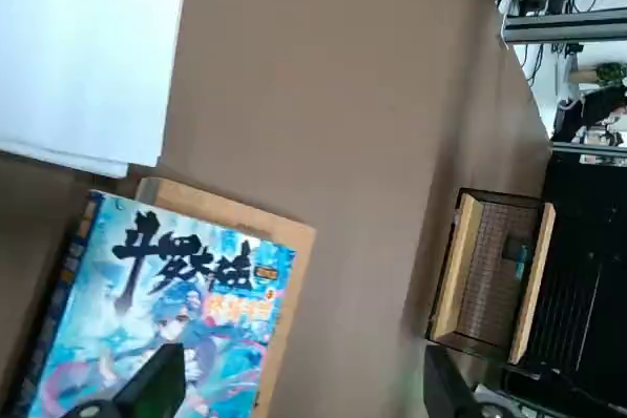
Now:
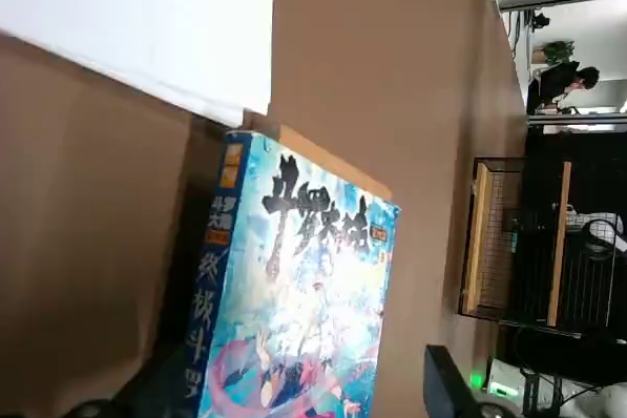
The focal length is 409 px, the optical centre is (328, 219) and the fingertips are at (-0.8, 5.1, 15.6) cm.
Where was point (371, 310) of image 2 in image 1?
[252, 340]
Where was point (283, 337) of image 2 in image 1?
[135, 360]
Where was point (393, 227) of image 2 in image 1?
[287, 267]
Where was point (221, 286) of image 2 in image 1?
[61, 317]
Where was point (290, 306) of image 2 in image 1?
[144, 334]
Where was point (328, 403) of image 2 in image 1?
out of view
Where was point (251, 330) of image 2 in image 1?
[94, 353]
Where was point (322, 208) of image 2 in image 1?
[191, 252]
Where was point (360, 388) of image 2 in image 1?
[233, 407]
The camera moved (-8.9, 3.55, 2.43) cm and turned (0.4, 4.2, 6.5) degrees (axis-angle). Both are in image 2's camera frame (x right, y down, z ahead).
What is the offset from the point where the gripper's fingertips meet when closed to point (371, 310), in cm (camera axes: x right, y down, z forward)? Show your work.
Same point in image 1: (252, 340)
Lens distortion: small
Without the rotation = (252, 340) rotated by (-0.4, -4.2, -6.5) degrees = (235, 355)
Shift in x = 235 − 371 = -136 px
Pixels from centre = 235 − 328 = -93 px
Depth = (focal length × move right − pixels from centre × move ahead) ÷ shift = (409 × (-8.9) − (-93) × 2.43) ÷ (-136) = (-3640.1 − (-225.99)) ÷ (-136) = -3414.11 ÷ (-136) = 25.1 cm
Right of the camera = (x − centre x) × depth ÷ focal length = (371 − 328) × 25.1 ÷ 409 = 2.6 cm
Down from the camera = (y − centre y) × depth ÷ focal length = (310 − 219) × 25.1 ÷ 409 = 5.6 cm
From the fingertips = (right, down, depth) − fingertips = (2.6, 5.6, 25.1) − (-0.8, 5.1, 15.6) = (3.4, 0.5, 9.5) cm
Between the fingers? no
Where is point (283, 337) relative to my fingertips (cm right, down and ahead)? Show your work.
Same point in image 1: (135, 360)
Lens distortion: small
Without the rotation = (135, 360) rotated by (-0.4, -4.2, -6.5) degrees = (115, 392)
Shift in x = 115 − 283 = -168 px
Pixels from centre = 115 − 328 = -213 px
Depth = (focal length × move right − pixels from centre × move ahead) ÷ shift = (409 × (-8.9) − (-213) × 2.43) ÷ (-168) = (-3640.1 − (-517.59)) ÷ (-168) = -3122.51 ÷ (-168) = 18.6 cm
Right of the camera = (x − centre x) × depth ÷ focal length = (283 − 328) × 18.6 ÷ 409 = -2.0 cm
Down from the camera = (y − centre y) × depth ÷ focal length = (337 − 219) × 18.6 ÷ 409 = 5.4 cm
From the fingertips = (right, down, depth) − fingertips = (-2.0, 5.4, 18.6) − (-0.8, 5.1, 15.6) = (-1.2, 0.3, 3.0) cm
Between the fingers? no
